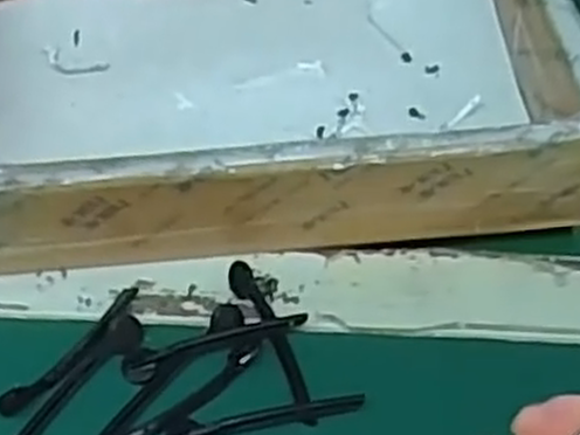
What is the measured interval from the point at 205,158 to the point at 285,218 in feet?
0.145

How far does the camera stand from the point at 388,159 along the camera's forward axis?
1.165ft

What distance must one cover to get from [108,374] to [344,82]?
17.2 centimetres

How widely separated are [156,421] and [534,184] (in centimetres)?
17.5

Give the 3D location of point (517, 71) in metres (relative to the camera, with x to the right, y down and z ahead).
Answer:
(0.100, -0.064, 0.431)

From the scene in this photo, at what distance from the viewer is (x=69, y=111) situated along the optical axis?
42.1 cm

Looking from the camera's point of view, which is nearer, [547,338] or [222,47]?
[547,338]

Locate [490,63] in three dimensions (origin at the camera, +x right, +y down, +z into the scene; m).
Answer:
(0.090, -0.069, 0.440)

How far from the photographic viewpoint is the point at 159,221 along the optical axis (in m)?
0.369

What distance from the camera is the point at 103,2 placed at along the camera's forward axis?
472 millimetres

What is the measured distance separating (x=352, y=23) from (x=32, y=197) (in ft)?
0.625

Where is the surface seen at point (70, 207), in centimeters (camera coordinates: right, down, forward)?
(-8.4, -0.4, 35.1)

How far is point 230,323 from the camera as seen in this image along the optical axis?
0.365m

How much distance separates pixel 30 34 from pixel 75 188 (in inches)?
5.52

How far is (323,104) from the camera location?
0.419m

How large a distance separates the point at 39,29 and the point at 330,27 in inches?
5.57

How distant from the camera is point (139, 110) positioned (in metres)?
0.421

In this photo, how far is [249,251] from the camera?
0.387m

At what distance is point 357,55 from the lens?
445mm
